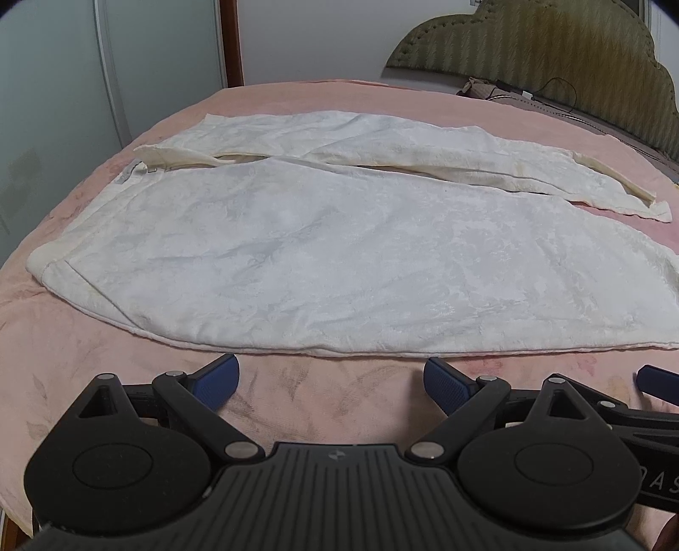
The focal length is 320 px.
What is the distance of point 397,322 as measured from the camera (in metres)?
0.151

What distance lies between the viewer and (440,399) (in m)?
0.113

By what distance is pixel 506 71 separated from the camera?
0.980 meters

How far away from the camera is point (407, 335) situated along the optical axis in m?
0.144

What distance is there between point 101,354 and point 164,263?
70 millimetres

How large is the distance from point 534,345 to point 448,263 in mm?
73

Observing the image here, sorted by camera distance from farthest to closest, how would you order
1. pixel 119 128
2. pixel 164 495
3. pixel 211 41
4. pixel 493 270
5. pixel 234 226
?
pixel 211 41
pixel 119 128
pixel 234 226
pixel 493 270
pixel 164 495

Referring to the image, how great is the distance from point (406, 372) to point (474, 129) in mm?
365

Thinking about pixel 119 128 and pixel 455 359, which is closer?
pixel 455 359

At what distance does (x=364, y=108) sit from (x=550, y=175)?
1.012 ft

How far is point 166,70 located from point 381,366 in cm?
116.4

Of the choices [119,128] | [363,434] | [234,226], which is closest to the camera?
[363,434]

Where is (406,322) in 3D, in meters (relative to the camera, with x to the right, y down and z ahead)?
(0.034, 0.017, 0.151)

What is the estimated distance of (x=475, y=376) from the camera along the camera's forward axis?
13.4 cm

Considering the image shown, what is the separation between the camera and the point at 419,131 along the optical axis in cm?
32.3

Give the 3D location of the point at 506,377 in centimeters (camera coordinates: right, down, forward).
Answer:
(8.2, 4.4, 13.3)

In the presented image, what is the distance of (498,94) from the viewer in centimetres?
88.6

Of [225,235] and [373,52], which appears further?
[373,52]

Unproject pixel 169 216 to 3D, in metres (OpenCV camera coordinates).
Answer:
(-0.130, -0.055, 0.218)

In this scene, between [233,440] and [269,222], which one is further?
[269,222]

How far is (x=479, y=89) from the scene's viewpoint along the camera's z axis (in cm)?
95.6

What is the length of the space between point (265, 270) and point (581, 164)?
479 mm

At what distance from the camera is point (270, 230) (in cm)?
20.5
